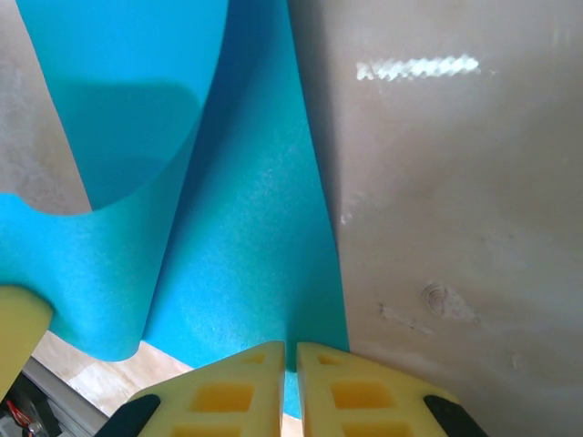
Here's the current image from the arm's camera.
distance from camera to point <213, 18>?
a) 0.07 metres
b) 0.03 metres
c) 0.02 metres
d) 0.01 metres
a)
So how far is point <213, 18> from point <200, 221>?
a) 0.03 metres
b) 0.05 metres
b)
Can you tell if point <300, 170> is more than 0.05 metres away from the camera?
a) Yes
b) No
a)
